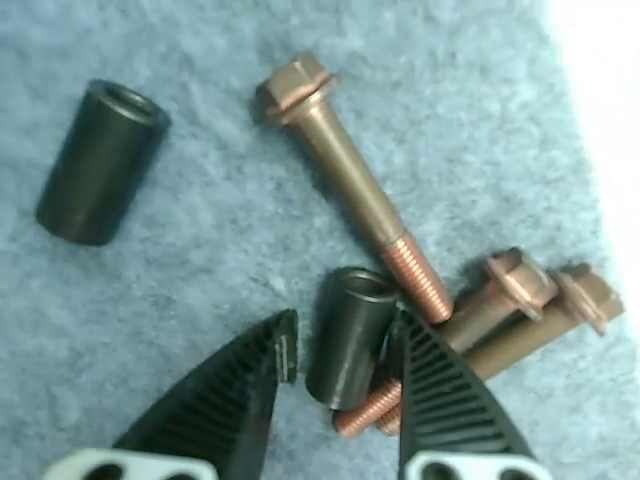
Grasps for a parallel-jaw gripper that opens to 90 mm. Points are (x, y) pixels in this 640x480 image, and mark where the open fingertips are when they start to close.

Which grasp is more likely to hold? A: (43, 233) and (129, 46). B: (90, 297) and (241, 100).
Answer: A

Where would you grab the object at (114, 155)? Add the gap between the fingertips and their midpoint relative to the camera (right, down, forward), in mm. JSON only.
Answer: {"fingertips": [[27, 113], [189, 207]], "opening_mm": 40, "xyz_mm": [-51, -18, 106]}

